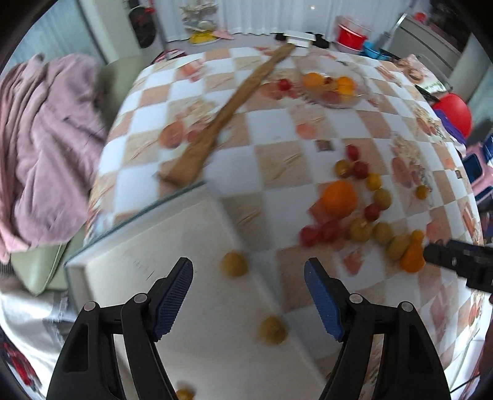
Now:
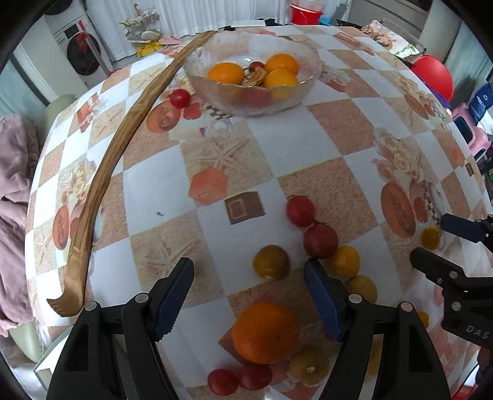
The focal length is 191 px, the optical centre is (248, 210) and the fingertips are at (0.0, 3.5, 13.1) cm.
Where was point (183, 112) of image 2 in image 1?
[287, 92]
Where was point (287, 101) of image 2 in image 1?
[346, 104]
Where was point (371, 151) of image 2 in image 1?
[388, 140]
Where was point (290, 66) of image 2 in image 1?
[350, 85]
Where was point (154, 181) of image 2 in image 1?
[272, 122]
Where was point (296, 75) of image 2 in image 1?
[352, 91]
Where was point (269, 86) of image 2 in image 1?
[338, 93]
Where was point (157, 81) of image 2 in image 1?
[263, 68]
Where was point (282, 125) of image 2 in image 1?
[342, 115]
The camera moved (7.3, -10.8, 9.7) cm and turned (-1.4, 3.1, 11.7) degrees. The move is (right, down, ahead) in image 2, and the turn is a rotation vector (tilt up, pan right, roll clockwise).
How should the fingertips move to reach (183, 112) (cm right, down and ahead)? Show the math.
In image 1: (287, 92)
Lens distortion: too large to triangulate
Depth by eye ≈ 16.8 cm
Right of the camera ≈ -6.7 cm
Down from the camera ≈ -10.0 cm
From the fingertips = (right, down, depth) - fingertips = (-6.7, -10.0, 16.8) - (0.0, 3.5, 13.1) = (-6.7, -13.5, 3.7) cm
Would the fingertips close on that exact spot? no
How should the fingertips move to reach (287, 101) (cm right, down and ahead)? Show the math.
In image 1: (346, 104)
Lens distortion: too large to triangulate
Depth by eye ≈ 13.9 cm
Right of the camera ≈ 3.3 cm
Down from the camera ≈ -9.1 cm
From the fingertips = (right, down, depth) - fingertips = (3.3, -9.1, 13.9) - (0.0, 3.5, 13.1) = (3.3, -12.6, 0.8) cm
Would the fingertips close on that exact spot? no
